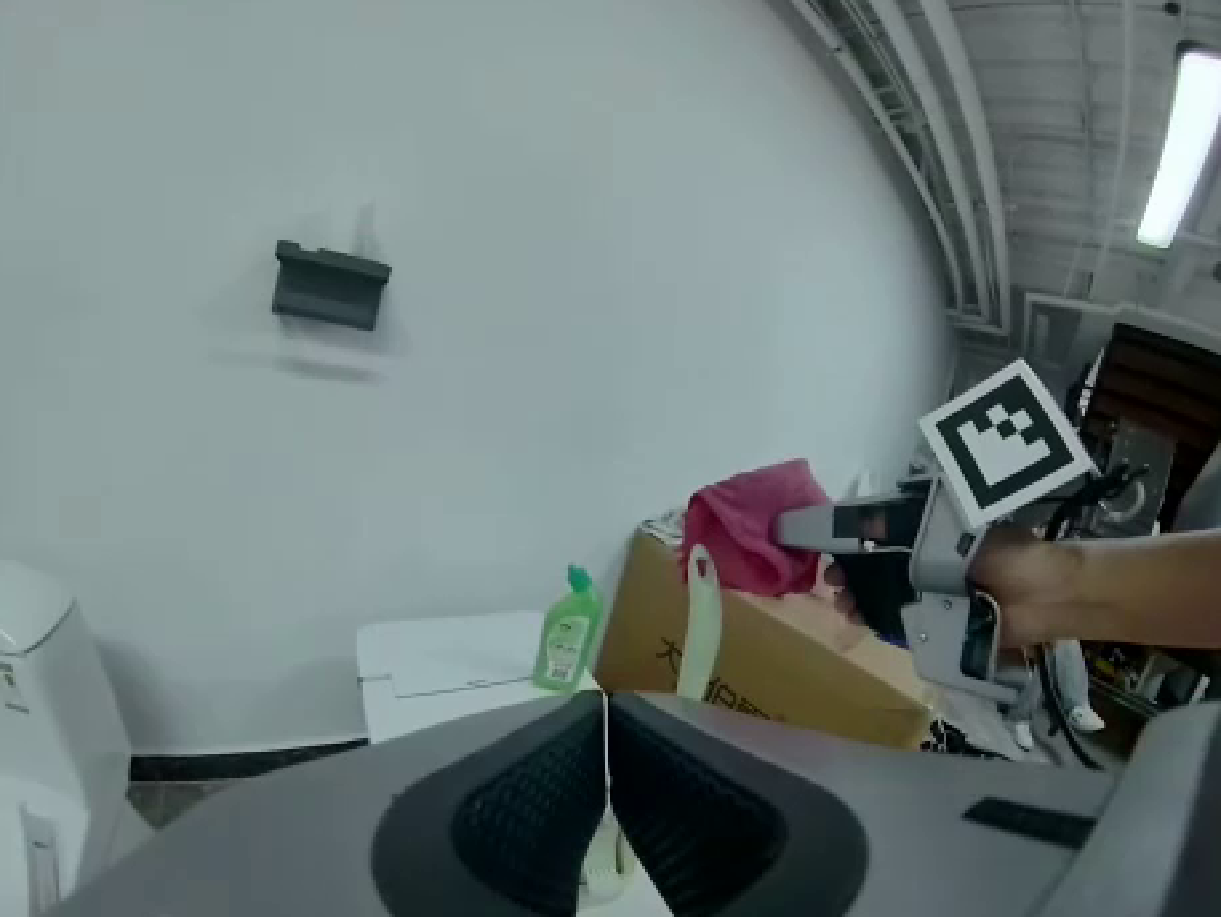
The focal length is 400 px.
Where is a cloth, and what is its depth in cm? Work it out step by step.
Location: (758, 521)
Edges: (747, 592), (759, 470)
Span in pixels = √((759 - 747)² + (592 - 470)²) = 123 px
True span ≈ 8.9 cm
Distance = focal length · true span / span in pixels = 400 · 8.9 / 123 = 28.9 cm
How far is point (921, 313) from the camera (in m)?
1.839
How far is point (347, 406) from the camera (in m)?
0.575
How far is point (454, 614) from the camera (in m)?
0.813
